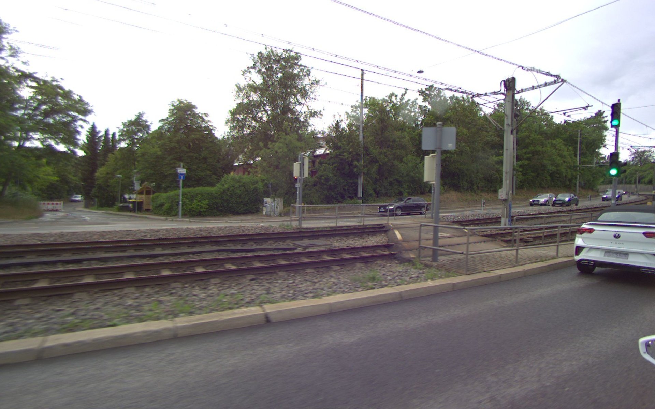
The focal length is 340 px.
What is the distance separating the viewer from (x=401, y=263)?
24.6 feet

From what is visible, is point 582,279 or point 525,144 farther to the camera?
point 525,144

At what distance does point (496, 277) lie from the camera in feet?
22.7

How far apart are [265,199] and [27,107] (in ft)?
72.6

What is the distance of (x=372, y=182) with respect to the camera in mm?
32641

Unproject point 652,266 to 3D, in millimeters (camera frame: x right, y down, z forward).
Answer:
(5598, 996, 5824)

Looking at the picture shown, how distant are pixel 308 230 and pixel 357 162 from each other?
1687 centimetres

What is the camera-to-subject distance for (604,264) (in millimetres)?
6193

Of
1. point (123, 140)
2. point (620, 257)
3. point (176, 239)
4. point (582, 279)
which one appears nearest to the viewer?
point (620, 257)

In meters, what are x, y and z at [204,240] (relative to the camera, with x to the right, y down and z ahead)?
(-3.73, 0.96, 9.97)

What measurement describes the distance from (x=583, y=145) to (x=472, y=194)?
5111cm

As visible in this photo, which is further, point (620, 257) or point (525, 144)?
point (525, 144)

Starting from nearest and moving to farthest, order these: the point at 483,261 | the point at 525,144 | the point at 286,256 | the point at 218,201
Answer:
the point at 483,261
the point at 286,256
the point at 218,201
the point at 525,144

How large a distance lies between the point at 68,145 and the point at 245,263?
99.4 feet

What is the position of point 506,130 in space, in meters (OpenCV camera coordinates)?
(8.77, -3.67, 16.74)

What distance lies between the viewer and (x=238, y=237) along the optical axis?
10.5 metres

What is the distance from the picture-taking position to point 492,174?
42184 millimetres

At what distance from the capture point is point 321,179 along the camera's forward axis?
95.1 ft

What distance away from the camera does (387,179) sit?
108 feet

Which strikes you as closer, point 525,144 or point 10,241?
point 10,241

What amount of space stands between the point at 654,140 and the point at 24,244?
53.0 m

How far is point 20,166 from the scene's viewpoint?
2549 cm

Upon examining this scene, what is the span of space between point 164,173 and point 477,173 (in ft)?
117
